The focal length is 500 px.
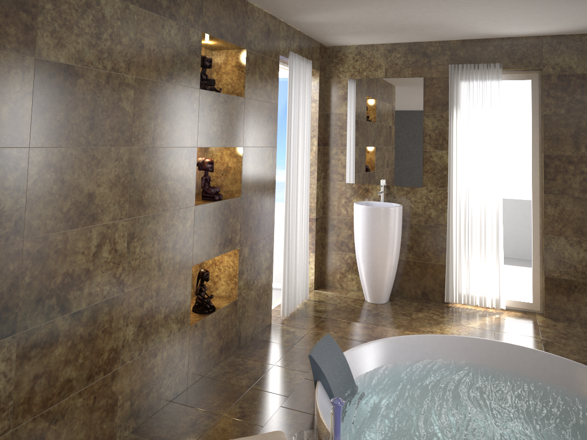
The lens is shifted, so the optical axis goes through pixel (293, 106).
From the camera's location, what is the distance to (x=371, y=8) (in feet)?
12.4

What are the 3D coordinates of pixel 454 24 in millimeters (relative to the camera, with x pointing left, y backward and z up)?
(-1366, -4195, 688)

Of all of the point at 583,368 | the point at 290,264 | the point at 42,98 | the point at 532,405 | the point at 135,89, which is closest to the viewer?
the point at 42,98

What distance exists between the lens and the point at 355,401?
266cm

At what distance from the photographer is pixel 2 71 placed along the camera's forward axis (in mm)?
1845

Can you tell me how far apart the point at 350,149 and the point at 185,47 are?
2.62 metres

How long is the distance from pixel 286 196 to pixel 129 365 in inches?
77.1

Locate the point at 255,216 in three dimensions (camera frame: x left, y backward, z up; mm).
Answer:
(285, -3760, -841)

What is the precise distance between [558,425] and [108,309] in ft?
7.62

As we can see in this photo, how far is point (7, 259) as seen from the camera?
1.86 m

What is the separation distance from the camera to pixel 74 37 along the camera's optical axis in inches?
84.8

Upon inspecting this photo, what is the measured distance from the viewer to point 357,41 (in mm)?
4994

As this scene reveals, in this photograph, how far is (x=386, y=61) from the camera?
503 centimetres

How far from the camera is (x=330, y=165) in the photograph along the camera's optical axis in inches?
204

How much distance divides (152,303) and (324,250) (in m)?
2.76

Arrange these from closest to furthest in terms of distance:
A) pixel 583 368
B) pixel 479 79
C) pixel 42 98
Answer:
pixel 42 98, pixel 583 368, pixel 479 79

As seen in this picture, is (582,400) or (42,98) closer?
(42,98)

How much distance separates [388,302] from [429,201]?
102 centimetres

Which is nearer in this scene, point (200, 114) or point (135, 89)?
point (135, 89)

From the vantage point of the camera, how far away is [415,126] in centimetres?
487

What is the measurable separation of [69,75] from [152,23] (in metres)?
0.64

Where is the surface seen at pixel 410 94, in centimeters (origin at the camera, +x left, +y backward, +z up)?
(-116, -491, 12)

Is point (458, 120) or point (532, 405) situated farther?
point (458, 120)
